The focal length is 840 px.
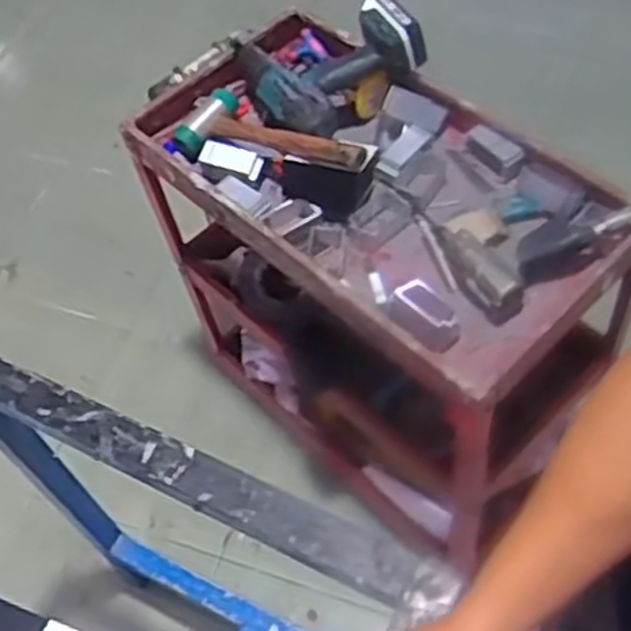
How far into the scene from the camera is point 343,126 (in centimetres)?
124.1

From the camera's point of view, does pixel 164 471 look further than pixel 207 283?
No

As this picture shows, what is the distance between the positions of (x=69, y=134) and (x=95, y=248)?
460 mm

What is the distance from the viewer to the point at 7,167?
2.307 meters

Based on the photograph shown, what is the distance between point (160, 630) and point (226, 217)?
2.733 ft

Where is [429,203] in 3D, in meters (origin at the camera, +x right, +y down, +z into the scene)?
(0.154, -0.150, 1.124)

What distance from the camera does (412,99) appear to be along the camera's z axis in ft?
3.901

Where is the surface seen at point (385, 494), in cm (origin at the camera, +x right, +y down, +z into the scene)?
(12.9, 32.9, 155.6)

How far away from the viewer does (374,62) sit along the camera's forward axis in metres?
1.163

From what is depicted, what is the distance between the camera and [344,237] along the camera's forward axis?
110.8 cm

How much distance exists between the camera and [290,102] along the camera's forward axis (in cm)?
113.6

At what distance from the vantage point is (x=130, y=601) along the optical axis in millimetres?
1568

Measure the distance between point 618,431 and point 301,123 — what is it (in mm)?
738

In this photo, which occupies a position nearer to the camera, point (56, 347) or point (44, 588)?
point (44, 588)

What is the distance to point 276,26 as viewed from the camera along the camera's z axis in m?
1.284

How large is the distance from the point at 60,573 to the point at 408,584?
1.075 metres

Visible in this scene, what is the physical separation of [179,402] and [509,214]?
3.203 feet

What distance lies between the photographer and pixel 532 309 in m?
1.034

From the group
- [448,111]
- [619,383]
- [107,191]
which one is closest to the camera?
[619,383]

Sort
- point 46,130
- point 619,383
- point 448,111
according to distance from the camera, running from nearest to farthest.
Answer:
1. point 619,383
2. point 448,111
3. point 46,130

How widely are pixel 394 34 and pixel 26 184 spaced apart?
4.702 ft

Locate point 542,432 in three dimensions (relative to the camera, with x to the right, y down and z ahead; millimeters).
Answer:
(354, 182, 1308)

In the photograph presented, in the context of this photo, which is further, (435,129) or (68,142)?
(68,142)
